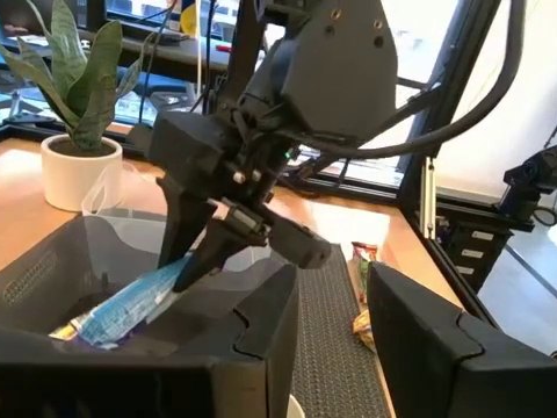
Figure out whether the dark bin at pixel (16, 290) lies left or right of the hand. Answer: Left
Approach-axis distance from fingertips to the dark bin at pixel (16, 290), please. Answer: 5.2 in
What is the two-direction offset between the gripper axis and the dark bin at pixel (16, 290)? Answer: 8.0 in left, then 3.4 in down
